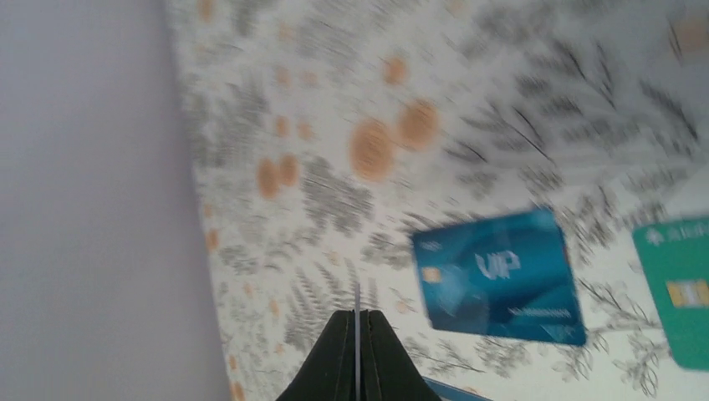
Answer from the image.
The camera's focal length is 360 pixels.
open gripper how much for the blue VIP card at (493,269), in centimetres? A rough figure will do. 6
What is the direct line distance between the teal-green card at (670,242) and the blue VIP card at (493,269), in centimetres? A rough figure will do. 7
